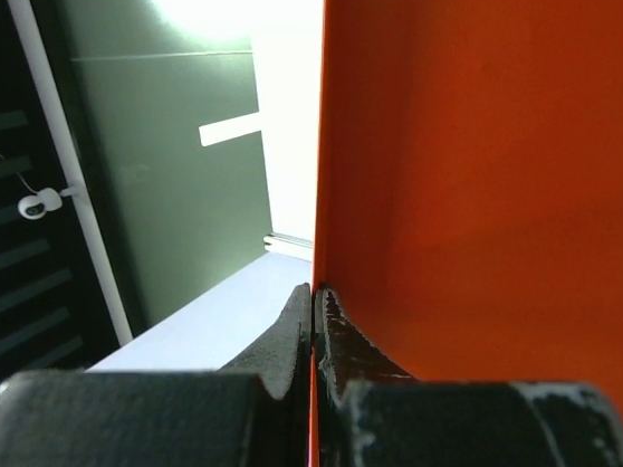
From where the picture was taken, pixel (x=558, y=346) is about 15.0 centimeters away.
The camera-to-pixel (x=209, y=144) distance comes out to 113.3 centimeters.
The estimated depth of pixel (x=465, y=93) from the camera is 13.4 centimeters.
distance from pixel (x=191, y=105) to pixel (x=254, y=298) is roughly 59.6 centimeters
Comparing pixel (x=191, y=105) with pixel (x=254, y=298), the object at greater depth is pixel (x=191, y=105).
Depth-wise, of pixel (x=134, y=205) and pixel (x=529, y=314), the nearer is pixel (x=529, y=314).
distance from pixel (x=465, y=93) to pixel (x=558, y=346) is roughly 9.3 centimeters
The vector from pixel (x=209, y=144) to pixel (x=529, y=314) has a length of 107.2 centimeters.
